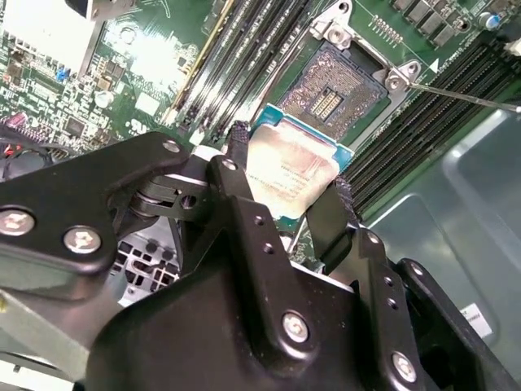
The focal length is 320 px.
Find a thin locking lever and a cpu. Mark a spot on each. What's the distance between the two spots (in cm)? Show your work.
Thin locking lever: at (464, 97), depth: about 15.4 cm
Cpu: at (297, 174), depth: about 14.4 cm
Difference in the image plane: about 9.1 cm
Depth difference = 15.4 - 14.4 = 1.0 cm
Total distance = sqrt(difference in the image plane^2 + depth difference^2) = sqrt(9.1^2 + 1.0^2) = 9.2 cm
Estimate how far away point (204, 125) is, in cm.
21.2
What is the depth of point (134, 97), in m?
0.211
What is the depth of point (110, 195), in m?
0.076
